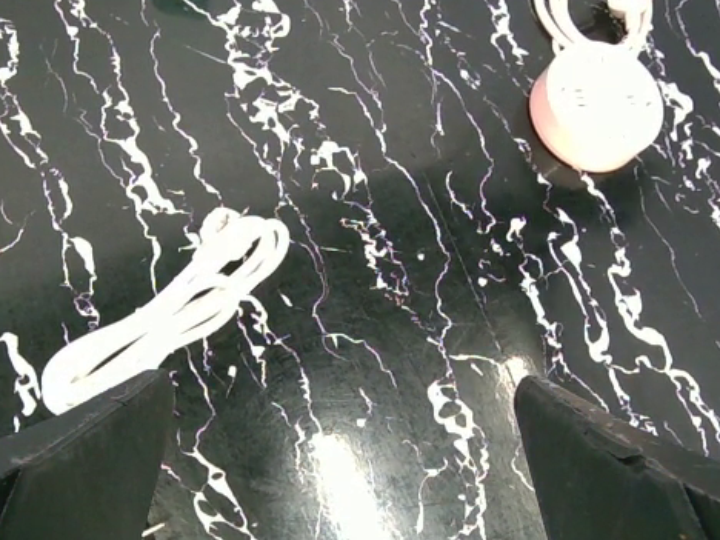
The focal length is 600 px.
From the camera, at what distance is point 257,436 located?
373mm

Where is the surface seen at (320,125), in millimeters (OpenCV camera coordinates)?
(-29, -106, 451)

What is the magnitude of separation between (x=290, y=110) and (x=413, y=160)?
3.87 inches

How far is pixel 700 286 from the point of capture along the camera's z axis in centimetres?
47.8

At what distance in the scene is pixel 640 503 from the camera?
8.7 centimetres

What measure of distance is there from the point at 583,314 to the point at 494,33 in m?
0.244

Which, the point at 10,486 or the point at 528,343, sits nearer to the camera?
the point at 10,486

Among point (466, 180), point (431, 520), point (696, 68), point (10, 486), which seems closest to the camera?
point (10, 486)

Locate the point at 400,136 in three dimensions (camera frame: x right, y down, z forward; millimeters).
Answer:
(31, -101, 463)

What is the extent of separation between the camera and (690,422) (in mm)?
440

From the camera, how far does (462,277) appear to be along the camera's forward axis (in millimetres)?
437

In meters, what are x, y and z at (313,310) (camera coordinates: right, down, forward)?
(-0.032, 0.027, 0.406)

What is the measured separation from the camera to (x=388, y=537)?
37.0 cm

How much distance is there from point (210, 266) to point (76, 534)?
26.7cm

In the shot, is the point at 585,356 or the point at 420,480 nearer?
the point at 420,480

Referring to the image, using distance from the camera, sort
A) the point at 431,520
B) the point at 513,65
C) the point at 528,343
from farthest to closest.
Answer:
the point at 513,65 > the point at 528,343 > the point at 431,520

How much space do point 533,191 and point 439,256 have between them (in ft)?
0.323

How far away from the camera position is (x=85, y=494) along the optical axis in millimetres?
97

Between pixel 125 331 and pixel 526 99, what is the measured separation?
14.06 inches

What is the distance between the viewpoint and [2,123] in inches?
15.81

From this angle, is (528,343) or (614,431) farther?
(528,343)

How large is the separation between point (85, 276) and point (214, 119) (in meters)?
0.143

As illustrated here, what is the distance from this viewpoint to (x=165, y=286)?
390 millimetres
